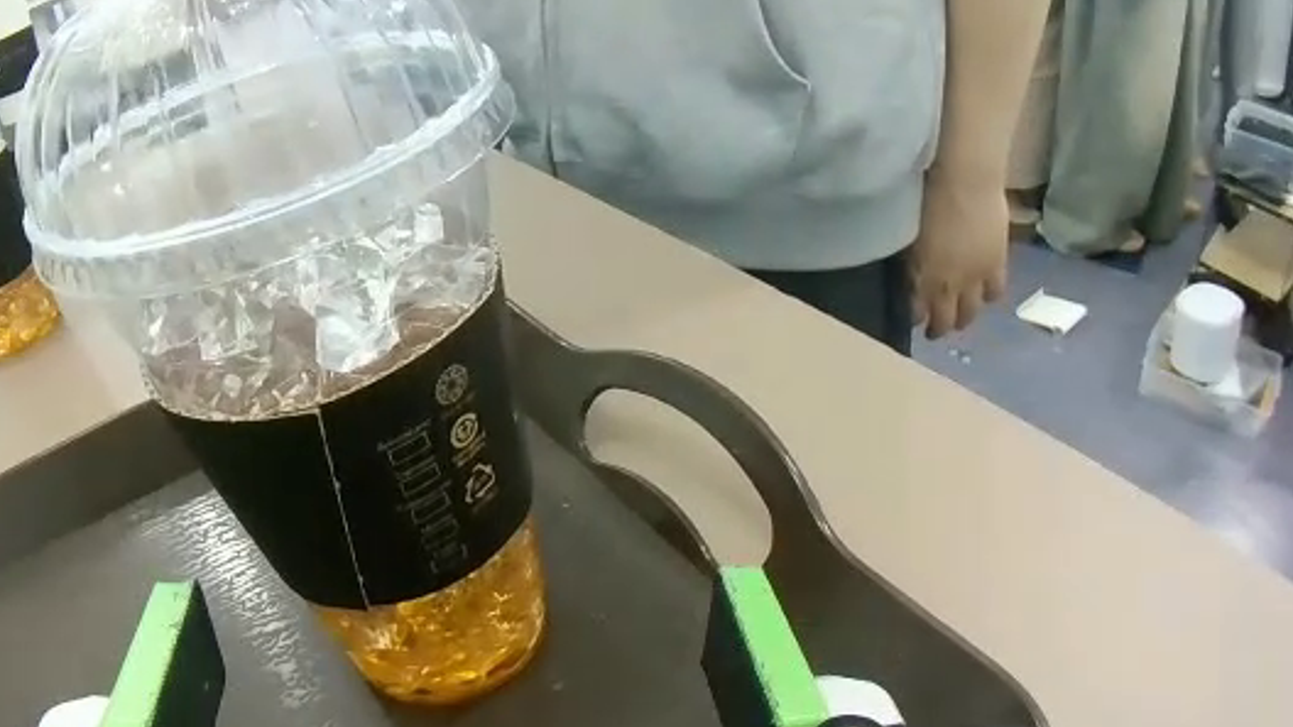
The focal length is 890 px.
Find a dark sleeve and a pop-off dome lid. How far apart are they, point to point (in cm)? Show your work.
Dark sleeve: pixel (385, 473), depth ≈ 15.9 cm
Pop-off dome lid: pixel (263, 79), depth ≈ 12.4 cm
Difference in the image plane ≈ 6.5 cm
Depth difference = 15.9 - 12.4 = 3.5 cm
Distance = sqrt(difference in the image plane^2 + depth difference^2) = sqrt(6.5^2 + 3.5^2) = 7.4 cm
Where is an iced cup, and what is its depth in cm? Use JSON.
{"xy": [346, 326], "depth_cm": 14.2}
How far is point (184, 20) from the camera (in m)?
0.123
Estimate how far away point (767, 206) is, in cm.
53.3
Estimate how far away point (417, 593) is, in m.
0.180
